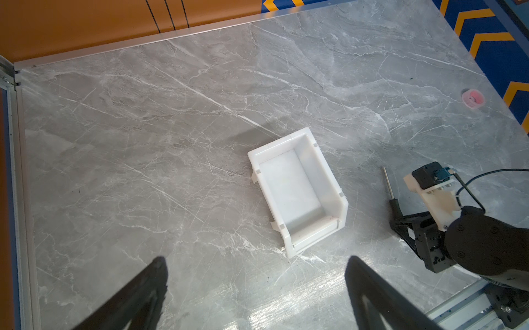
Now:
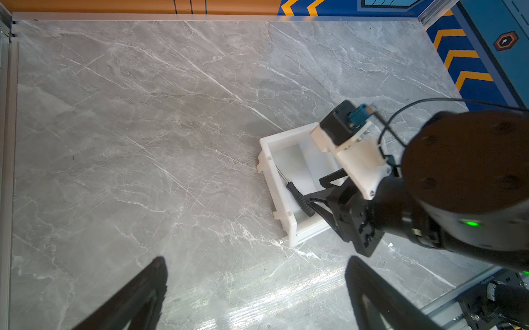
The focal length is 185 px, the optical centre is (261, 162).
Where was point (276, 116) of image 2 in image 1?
[267, 121]
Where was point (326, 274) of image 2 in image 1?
[333, 277]
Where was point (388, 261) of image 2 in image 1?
[400, 257]
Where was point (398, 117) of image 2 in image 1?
[402, 100]
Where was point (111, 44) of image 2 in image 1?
[101, 76]
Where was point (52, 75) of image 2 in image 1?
[53, 116]
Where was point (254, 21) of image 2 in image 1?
[236, 24]
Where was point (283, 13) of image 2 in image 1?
[267, 10]
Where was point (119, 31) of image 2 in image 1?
[107, 62]
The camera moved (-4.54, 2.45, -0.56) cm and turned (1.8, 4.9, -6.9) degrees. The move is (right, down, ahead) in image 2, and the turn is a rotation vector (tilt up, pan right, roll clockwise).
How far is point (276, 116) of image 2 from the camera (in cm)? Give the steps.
In image 1: (267, 121)
Lens distortion: small
Without the rotation = (267, 121) rotated by (-1.8, -4.9, 6.9) degrees = (256, 127)
Shift in x = 256 - 276 = -20 px
Pixels from centre = 256 - 261 = -5 px
Depth = (focal length × move right - pixels from centre × move ahead) / shift = (185 × (-4.54) - (-5) × (-0.56)) / (-20) = (-839.9 - 2.8) / (-20) = -842.7 / (-20) = 42.1 cm
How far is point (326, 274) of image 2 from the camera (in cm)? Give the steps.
In image 1: (333, 277)
Lens distortion: small, but non-square pixels can throw off triangulation
Estimated depth ≈ 34.9 cm
